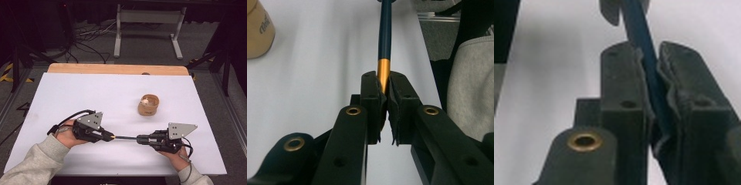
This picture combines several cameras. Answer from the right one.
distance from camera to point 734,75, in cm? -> Around 34.1 cm.
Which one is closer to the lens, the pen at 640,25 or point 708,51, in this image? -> Should be the pen at 640,25.
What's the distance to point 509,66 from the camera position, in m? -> About 0.365 m.
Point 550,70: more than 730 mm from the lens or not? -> no
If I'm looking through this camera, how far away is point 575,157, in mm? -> That's 68 mm.
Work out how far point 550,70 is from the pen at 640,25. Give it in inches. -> Somewhere around 9.1 in.
